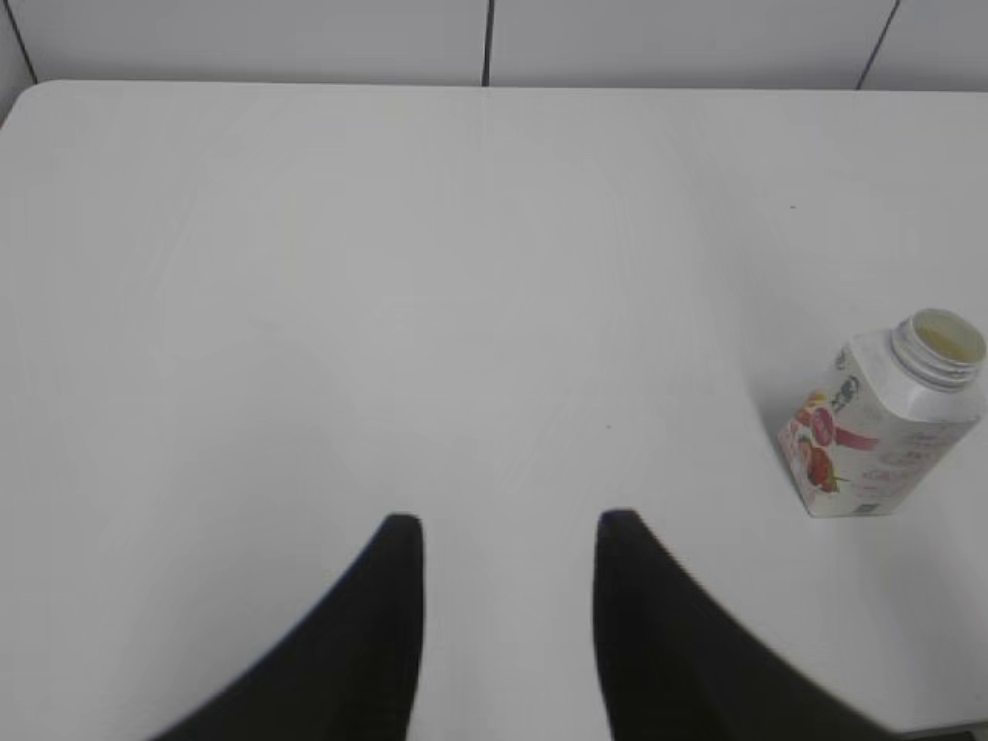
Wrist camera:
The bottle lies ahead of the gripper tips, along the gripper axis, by 22 cm.
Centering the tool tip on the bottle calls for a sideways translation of 18 cm right.
